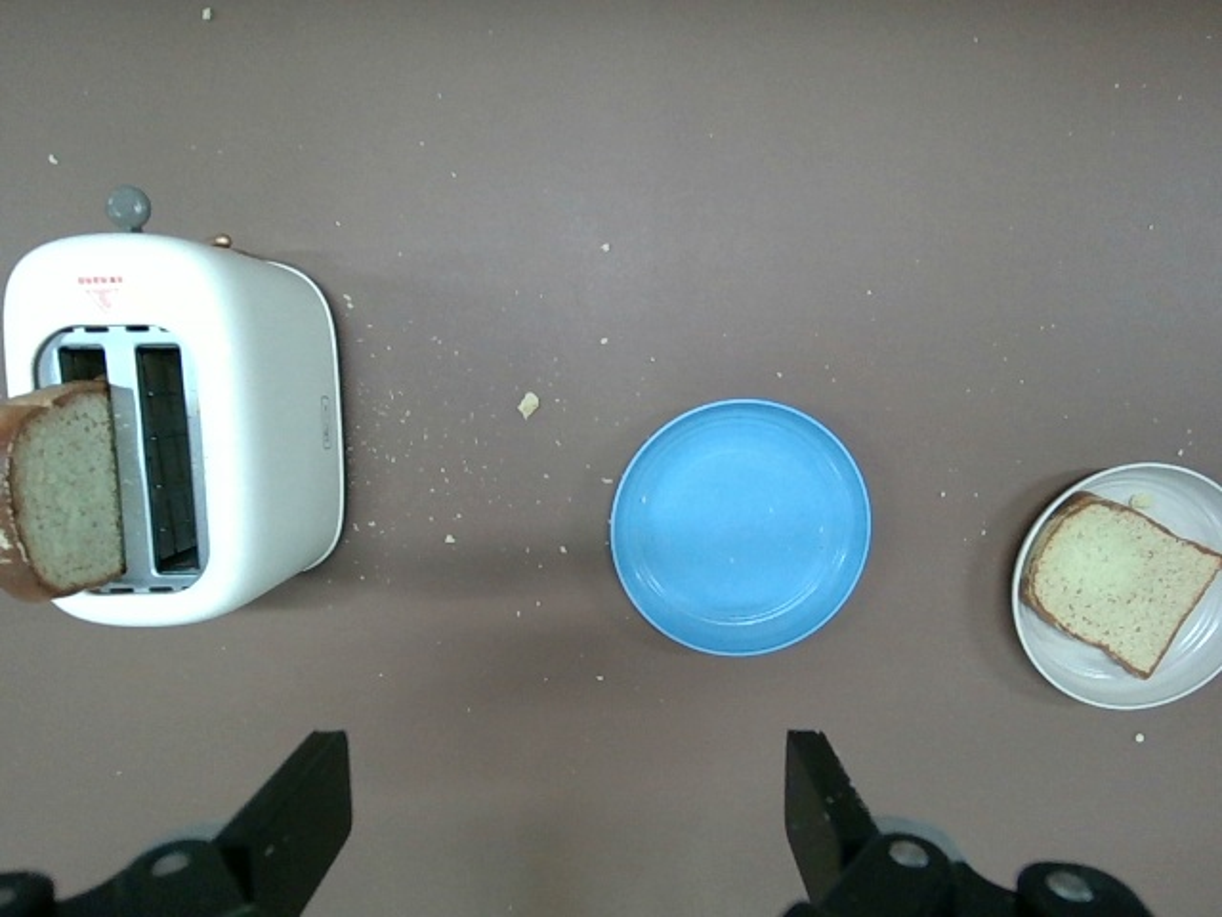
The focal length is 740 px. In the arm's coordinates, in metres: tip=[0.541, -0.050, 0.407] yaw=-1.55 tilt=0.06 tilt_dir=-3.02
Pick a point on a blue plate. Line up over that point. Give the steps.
Blue plate: at (739, 514)
Going straight down, the gripper lands at: (600, 468)
Error right in the image: about 0.107 m
Error up in the image: about -0.038 m
Image right, in the arm's axes = (cos(yaw), sin(yaw)) = (cos(-1.55), sin(-1.55)) = (0.021, -1.000)
Image up, in the arm's axes = (-sin(yaw), cos(yaw)) = (1.000, 0.021)
Move = error right * image right + error up * image up = 0.107 * (0.021, -1.000) + (-0.038) * (1.000, 0.021) = (-0.036, -0.108) m
Target = tip + move = (0.541, -0.050) + (-0.036, -0.108) = (0.505, -0.158) m
Length of the move = sqrt((-0.036)^2 + (-0.108)^2) = 0.114 m
Lined up to begin with (within 0.02 m)? 0.114 >= 0.02, so no
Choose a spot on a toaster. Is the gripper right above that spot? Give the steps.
Toaster: at (210, 339)
Going straight down, the gripper lands at: (600, 468)
Error right in the image: about -0.209 m
Error up in the image: about 0.099 m
Image right, in the arm's axes = (cos(yaw), sin(yaw)) = (cos(-1.55), sin(-1.55)) = (0.021, -1.000)
Image up, in the arm's axes = (-sin(yaw), cos(yaw)) = (1.000, 0.021)
Move = error right * image right + error up * image up = -0.209 * (0.021, -1.000) + 0.099 * (1.000, 0.021) = (0.095, 0.211) m
Target = tip + move = (0.541, -0.050) + (0.095, 0.211) = (0.636, 0.161) m
Length of the move = sqrt(0.095^2 + 0.211^2) = 0.231 m
Lined up (within 0.02 m)? 0.231 >= 0.02, so no
